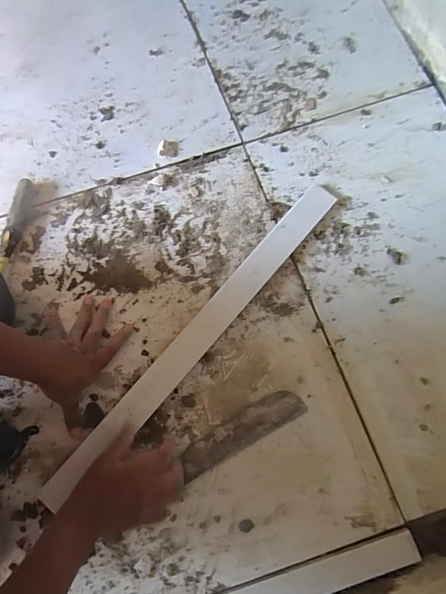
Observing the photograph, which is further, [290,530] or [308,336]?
[308,336]

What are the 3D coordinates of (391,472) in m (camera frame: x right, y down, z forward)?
(0.223, 0.241, 0.468)

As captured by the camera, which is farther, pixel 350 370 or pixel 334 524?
pixel 350 370

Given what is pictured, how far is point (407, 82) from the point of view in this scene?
704 mm

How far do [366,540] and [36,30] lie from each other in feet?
3.30

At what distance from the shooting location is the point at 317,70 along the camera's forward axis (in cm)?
70.9

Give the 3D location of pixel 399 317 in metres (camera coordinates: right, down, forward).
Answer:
(0.253, 0.039, 0.548)

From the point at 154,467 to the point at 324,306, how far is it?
1.091ft

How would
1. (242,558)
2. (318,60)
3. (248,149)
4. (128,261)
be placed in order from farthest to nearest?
1. (318,60)
2. (248,149)
3. (128,261)
4. (242,558)

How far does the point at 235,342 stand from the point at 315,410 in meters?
0.15

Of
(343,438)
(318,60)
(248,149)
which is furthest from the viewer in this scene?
(318,60)

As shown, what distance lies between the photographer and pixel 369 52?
2.374 feet

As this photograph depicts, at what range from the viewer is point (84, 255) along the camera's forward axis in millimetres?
546

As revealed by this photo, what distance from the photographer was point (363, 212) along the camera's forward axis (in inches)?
23.87

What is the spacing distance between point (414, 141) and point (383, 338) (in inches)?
13.56

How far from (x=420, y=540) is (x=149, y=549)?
35.8 cm

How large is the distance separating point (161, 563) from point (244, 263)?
425 millimetres

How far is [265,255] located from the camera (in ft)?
1.80

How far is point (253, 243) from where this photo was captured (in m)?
0.57

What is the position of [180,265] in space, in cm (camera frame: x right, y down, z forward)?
(-6.8, -4.0, 55.1)

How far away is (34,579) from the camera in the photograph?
0.912 feet

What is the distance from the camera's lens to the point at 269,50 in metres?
0.72

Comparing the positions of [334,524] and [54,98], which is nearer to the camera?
[334,524]
